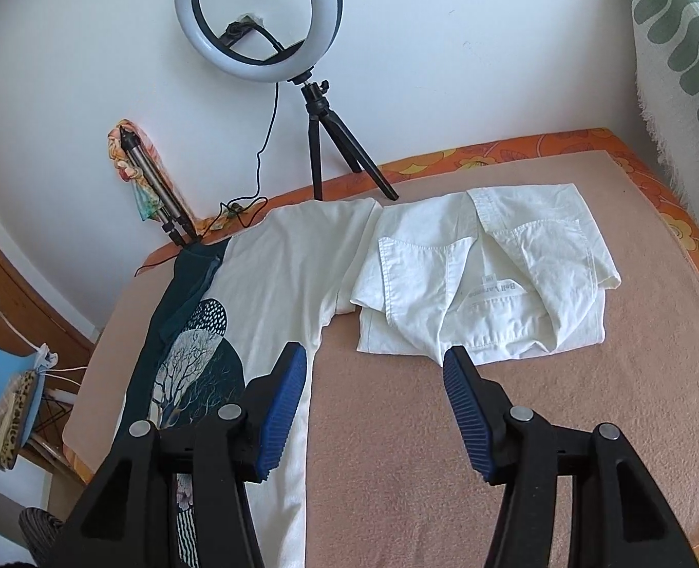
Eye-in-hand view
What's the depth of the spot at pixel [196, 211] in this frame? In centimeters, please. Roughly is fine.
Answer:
68 cm.
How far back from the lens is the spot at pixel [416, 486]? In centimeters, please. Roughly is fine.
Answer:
20 cm.
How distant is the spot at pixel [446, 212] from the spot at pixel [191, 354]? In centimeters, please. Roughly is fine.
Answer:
39 cm.
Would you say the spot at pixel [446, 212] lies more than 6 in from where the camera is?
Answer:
Yes.
